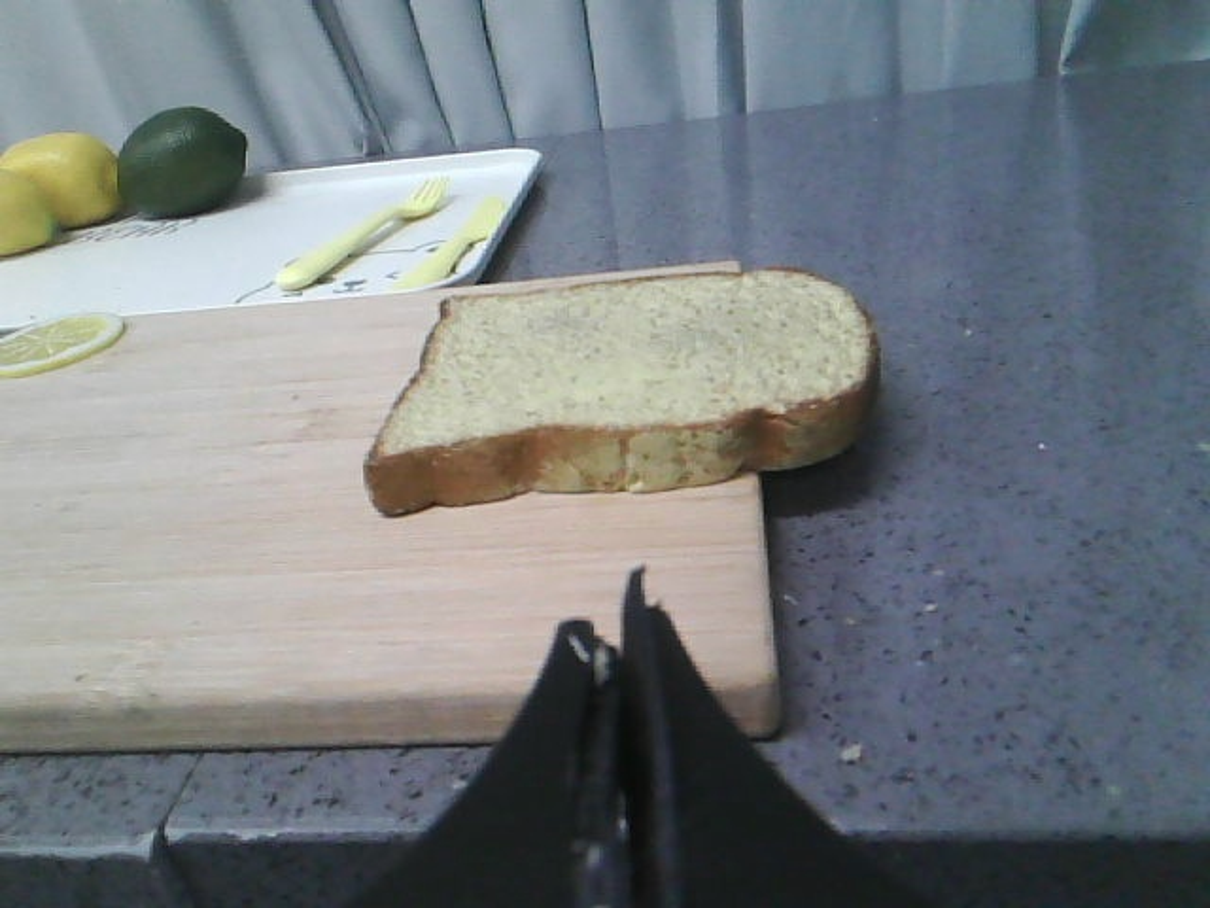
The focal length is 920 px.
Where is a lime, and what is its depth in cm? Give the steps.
Position in the image: (182, 161)
Opposite edges: (182, 108), (182, 214)
Size in pixels = 214 − 108 = 106 px
True size ≈ 6.8 cm
Distance = focal length × true size ÷ size in pixels = 920 × 6.8 ÷ 106 = 59.0 cm
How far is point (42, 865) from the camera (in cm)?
19.2
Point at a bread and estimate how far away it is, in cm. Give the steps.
Position in the image: (691, 379)
Opposite edges: (393, 407), (877, 364)
Size in pixels = √((877 − 393)² + (407 − 364)²) = 486 px
True size ≈ 13.8 cm
Distance = focal length × true size ÷ size in pixels = 920 × 13.8 ÷ 486 = 26.1 cm
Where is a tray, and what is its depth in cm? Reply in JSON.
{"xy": [133, 265], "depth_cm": 54.8}
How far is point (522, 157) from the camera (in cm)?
62.6
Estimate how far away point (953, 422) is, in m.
0.29
